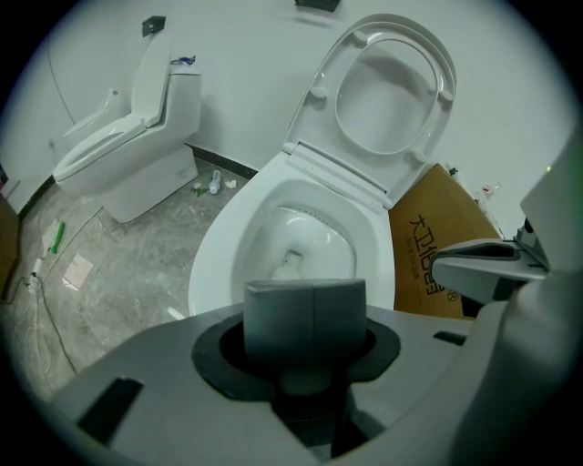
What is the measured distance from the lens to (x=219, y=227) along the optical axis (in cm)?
18.2

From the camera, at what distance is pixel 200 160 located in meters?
0.861

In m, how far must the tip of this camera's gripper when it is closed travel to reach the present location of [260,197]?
0.187

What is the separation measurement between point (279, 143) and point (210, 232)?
0.689 m

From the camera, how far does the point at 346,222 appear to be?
0.380 m

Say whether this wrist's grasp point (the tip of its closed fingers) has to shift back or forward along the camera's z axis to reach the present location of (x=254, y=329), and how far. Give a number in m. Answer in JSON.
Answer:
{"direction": "back", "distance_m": 0.054}

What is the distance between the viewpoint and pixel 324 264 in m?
0.431

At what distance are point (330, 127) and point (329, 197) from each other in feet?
0.616

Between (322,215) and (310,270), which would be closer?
(322,215)

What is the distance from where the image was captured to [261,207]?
0.801 ft

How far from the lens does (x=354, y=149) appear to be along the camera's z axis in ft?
1.024

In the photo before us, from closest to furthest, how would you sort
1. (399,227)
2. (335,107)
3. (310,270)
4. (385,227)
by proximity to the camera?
(335,107) < (385,227) < (310,270) < (399,227)

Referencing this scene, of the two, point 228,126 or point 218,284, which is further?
point 228,126

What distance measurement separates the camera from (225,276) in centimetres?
14.9

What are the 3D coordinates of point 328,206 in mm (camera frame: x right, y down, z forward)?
(101, -74, 382)

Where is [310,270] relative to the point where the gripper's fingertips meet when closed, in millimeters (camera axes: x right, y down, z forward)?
(51, 81, 353)

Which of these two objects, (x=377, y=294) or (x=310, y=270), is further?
(x=310, y=270)

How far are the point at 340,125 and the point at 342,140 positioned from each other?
0.042 m

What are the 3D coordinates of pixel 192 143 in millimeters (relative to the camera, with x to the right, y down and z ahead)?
(-751, -666, 786)

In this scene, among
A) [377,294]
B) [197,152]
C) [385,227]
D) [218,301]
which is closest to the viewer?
[218,301]

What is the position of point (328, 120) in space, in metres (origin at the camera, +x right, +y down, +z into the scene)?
(0.090, -0.285, 0.288)

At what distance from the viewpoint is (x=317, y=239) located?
0.452 meters

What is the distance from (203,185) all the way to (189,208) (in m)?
0.202

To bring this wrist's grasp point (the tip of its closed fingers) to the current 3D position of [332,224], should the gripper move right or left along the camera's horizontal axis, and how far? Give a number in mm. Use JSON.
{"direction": "right", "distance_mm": 117}

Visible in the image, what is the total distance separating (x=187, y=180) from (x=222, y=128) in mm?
390

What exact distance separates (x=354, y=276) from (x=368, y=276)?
64mm

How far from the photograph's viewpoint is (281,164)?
330mm
